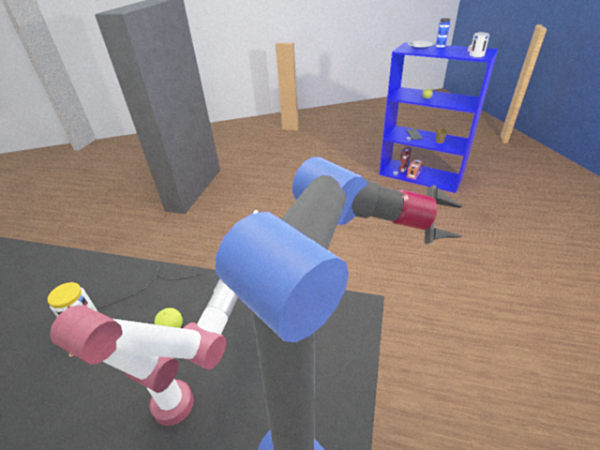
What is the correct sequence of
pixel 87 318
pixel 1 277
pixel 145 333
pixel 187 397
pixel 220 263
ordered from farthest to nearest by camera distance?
pixel 1 277 → pixel 187 397 → pixel 145 333 → pixel 87 318 → pixel 220 263

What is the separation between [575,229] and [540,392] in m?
1.170

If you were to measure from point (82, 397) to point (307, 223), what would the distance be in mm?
764

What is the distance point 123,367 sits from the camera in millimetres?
584

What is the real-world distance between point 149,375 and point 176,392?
0.115m

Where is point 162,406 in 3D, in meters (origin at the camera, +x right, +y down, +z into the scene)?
(-0.276, 0.364, 0.722)

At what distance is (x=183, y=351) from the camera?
24.54 inches

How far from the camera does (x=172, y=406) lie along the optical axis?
731 mm

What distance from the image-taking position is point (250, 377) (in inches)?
32.04

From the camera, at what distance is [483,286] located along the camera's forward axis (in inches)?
71.45

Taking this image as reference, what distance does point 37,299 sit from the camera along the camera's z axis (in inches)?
40.40

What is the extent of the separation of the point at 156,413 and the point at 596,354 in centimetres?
172.3

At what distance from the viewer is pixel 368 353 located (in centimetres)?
84.4

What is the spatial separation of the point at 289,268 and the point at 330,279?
42 millimetres

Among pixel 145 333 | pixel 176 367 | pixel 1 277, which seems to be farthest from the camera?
pixel 1 277

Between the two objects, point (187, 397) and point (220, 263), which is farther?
point (187, 397)

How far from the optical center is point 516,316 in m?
1.668

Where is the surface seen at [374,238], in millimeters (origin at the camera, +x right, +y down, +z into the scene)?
(442, 81, 2135)

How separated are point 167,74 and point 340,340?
184.5 cm

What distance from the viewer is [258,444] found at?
0.705 meters

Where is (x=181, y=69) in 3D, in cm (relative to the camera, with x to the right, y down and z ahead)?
(-71.7, -93.8, 217.7)
